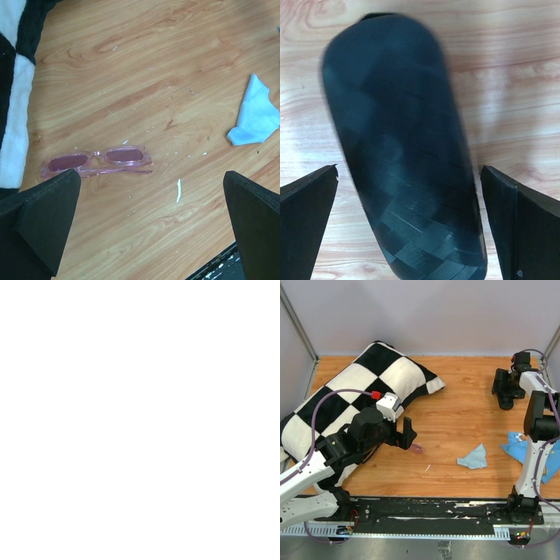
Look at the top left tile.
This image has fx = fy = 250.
Q1. Is the sunglasses at [125, 155] located on the left relative to the gripper in this image?
a. Yes
b. No
A1. a.

